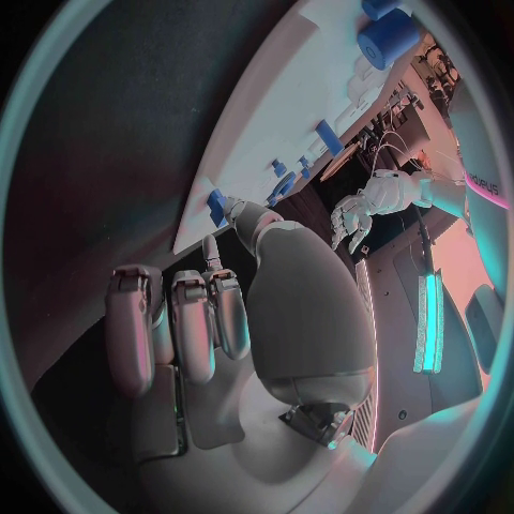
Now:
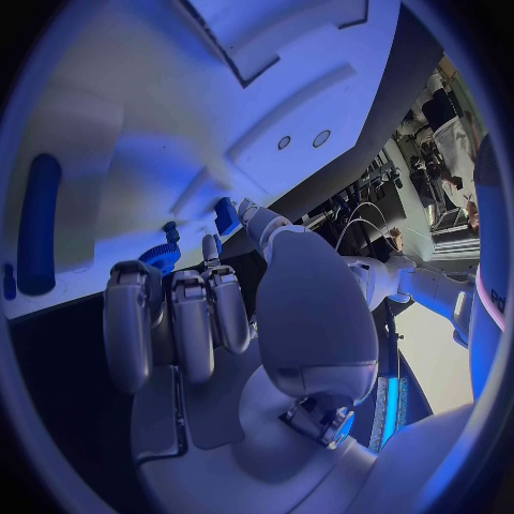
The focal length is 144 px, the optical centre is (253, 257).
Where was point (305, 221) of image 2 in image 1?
[335, 157]
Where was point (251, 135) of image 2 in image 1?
[343, 118]
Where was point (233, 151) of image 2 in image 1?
[337, 124]
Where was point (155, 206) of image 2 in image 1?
[306, 150]
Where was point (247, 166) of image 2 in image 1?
[339, 129]
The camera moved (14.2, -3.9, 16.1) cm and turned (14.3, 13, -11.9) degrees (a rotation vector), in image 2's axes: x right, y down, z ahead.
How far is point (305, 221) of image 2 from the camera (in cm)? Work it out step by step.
Match in image 1: (335, 157)
Lens distortion: too large to triangulate
Depth ~ 154.0 cm
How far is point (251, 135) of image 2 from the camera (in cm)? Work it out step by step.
Match in image 1: (343, 118)
Lens distortion: too large to triangulate
Depth ~ 9.0 cm
